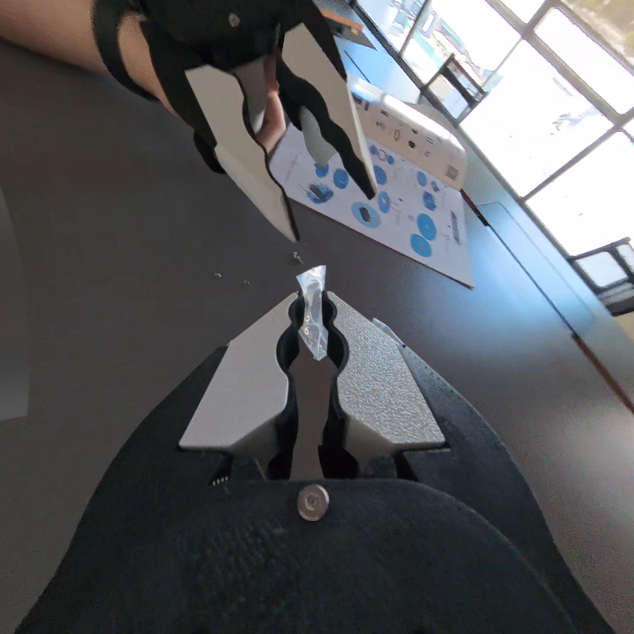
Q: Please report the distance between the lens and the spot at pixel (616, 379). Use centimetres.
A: 37.6
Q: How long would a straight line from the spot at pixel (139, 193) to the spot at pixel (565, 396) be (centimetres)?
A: 48.6
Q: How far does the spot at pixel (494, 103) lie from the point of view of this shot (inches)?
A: 112.1
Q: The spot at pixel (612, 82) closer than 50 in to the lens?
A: no
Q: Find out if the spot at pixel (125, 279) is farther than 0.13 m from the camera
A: yes
